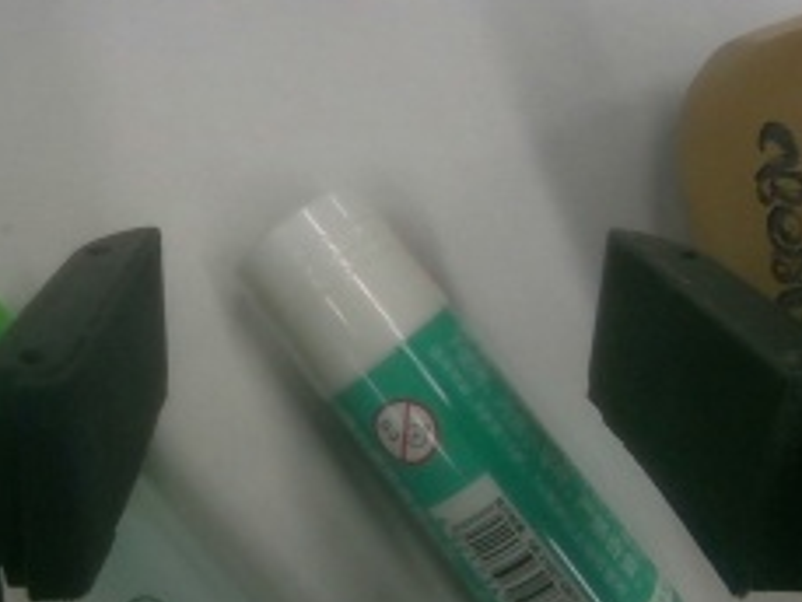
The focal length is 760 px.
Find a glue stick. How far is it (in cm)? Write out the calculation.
Pixel: (443, 428)
Edge pixels: (406, 509), (524, 410)
Span in the image = √((524 − 406)² + (509 − 410)²) = 154 px
Physical span ≈ 2.4 cm
Distance from the camera = focal length × physical span / span in the image = 760 × 2.4 / 154 = 11.8 cm
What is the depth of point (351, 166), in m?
0.15
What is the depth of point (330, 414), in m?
0.14
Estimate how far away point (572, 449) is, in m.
0.14
